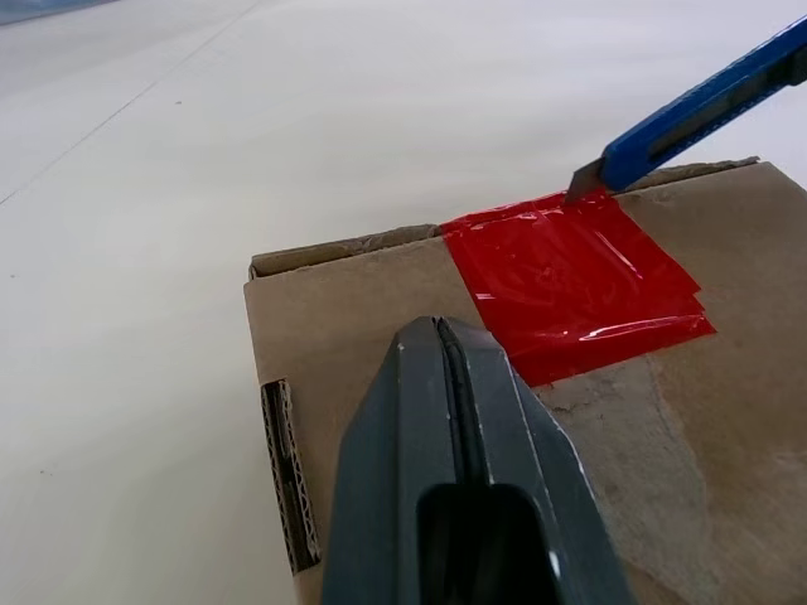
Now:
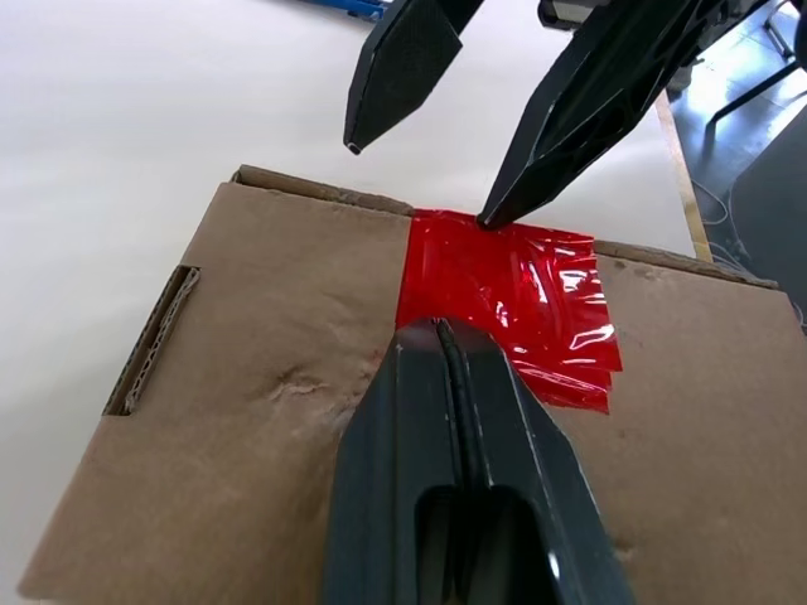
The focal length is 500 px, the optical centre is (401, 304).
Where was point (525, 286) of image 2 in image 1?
moved
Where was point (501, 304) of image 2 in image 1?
moved
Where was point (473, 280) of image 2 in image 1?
moved
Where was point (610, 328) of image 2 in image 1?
moved
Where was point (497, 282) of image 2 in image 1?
moved
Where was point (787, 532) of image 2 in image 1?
out of view
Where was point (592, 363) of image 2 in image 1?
moved
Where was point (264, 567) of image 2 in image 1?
out of view
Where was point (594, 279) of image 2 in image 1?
moved
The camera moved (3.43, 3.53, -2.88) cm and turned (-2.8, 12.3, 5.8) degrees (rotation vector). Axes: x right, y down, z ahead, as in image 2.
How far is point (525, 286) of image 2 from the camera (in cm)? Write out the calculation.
Same point in image 1: it moved, so can't triangulate
Depth ≈ 11.7 cm
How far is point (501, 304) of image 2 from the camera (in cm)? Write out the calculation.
Same point in image 1: it moved, so can't triangulate
Depth ≈ 11.4 cm
